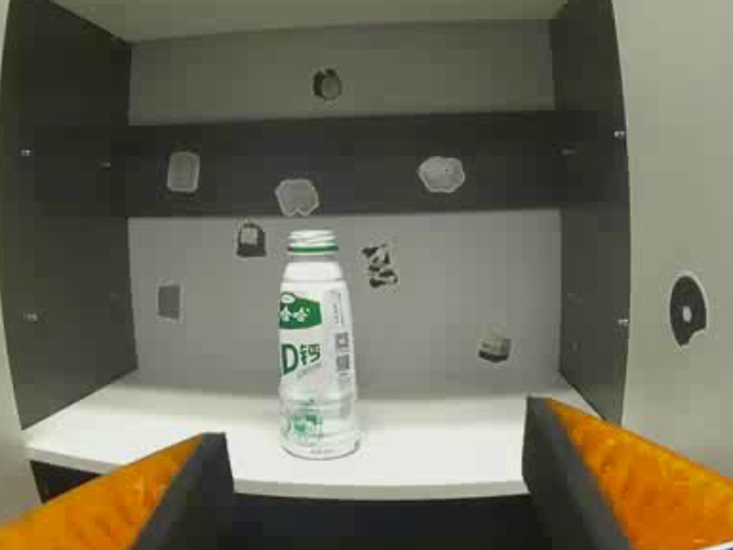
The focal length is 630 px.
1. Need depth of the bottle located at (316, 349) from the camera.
Approx. 46.5 cm
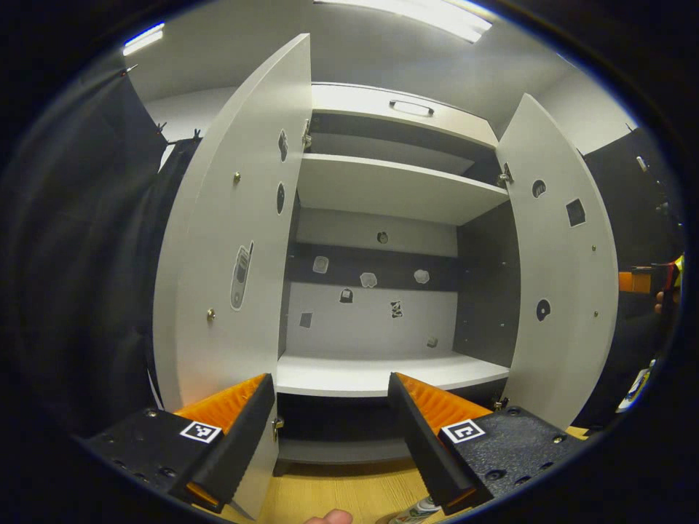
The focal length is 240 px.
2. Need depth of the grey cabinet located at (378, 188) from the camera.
Approx. 49.3 cm
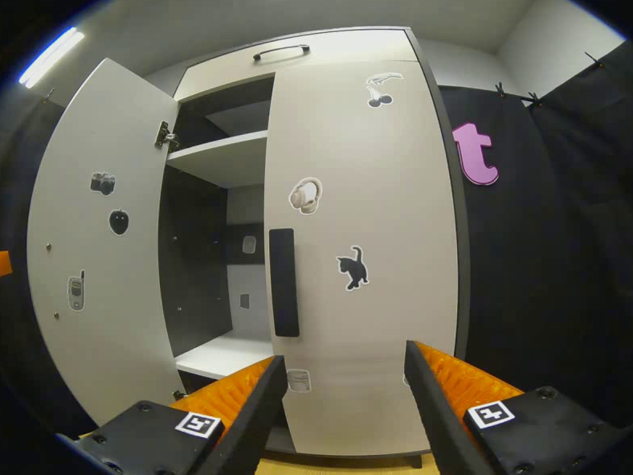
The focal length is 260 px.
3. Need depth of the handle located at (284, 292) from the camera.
Approx. 28.5 cm
